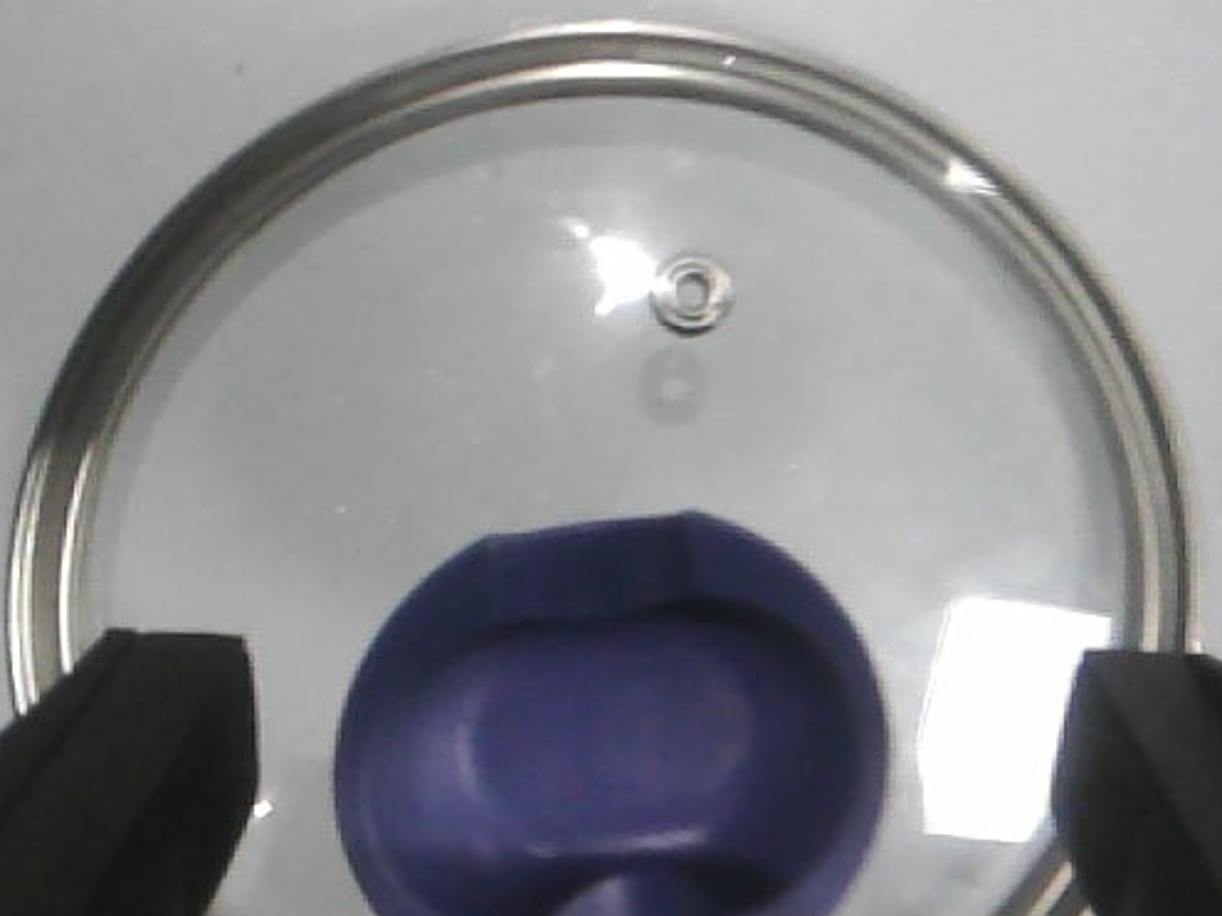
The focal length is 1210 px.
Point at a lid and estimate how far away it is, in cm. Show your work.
Position in the image: (608, 406)
Edge pixels: (11, 559), (1188, 559)
Span in the image = 1188 − 11 = 1177 px
Real span ≈ 17.9 cm
Distance from the camera = focal length × real span ÷ span in the image = 1210 × 17.9 ÷ 1177 = 18.4 cm
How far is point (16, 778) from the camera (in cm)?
8.3
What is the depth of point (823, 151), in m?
0.179
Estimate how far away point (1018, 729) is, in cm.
19.6
